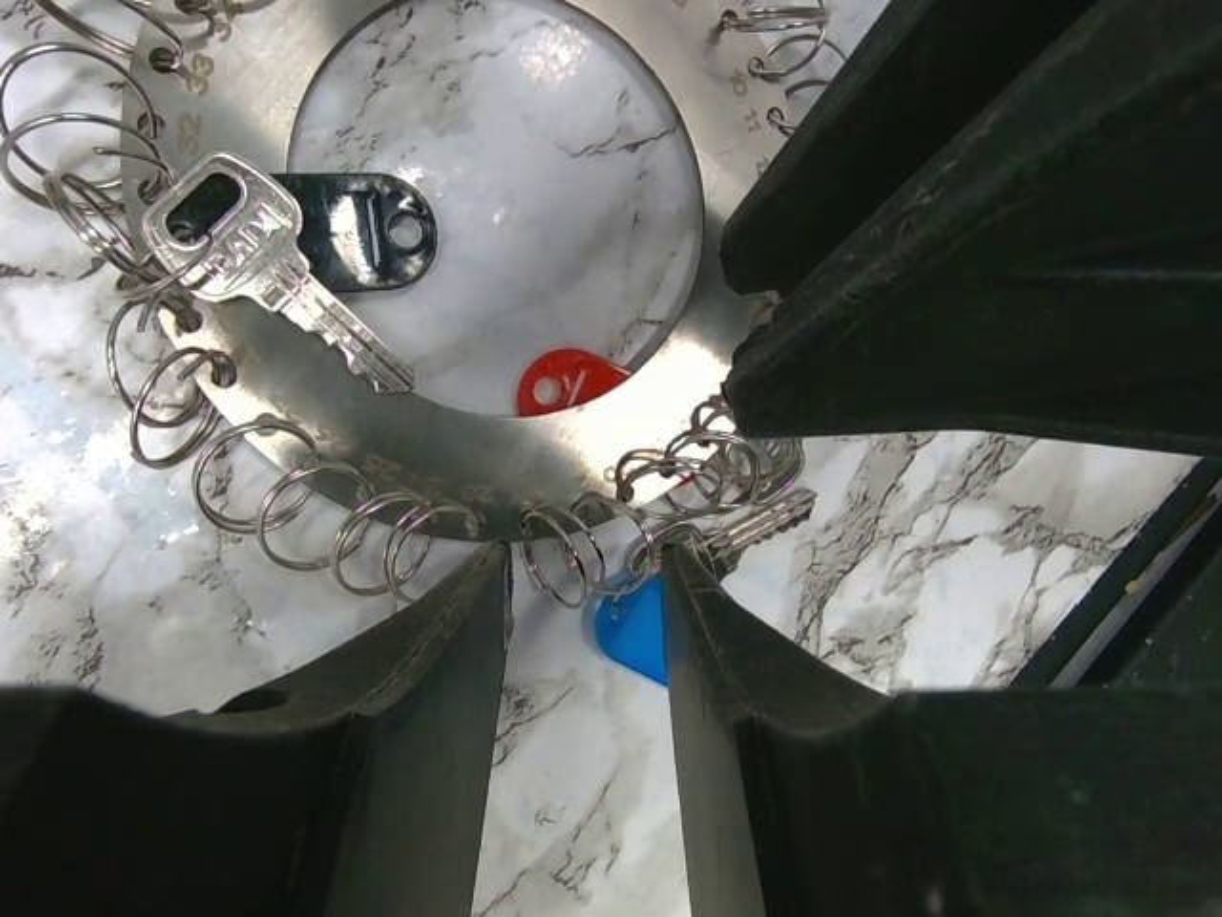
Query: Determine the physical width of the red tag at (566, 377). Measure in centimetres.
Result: 1.2 centimetres
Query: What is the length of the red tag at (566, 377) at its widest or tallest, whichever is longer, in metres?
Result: 0.022 metres
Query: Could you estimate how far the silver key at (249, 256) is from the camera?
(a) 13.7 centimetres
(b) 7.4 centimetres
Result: (a)
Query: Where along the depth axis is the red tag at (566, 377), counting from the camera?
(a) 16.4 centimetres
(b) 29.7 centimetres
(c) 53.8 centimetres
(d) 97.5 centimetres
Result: (a)
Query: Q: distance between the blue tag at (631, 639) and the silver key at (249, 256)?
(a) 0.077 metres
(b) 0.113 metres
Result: (b)
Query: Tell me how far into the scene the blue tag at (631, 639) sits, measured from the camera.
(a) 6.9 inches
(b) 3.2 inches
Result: (a)
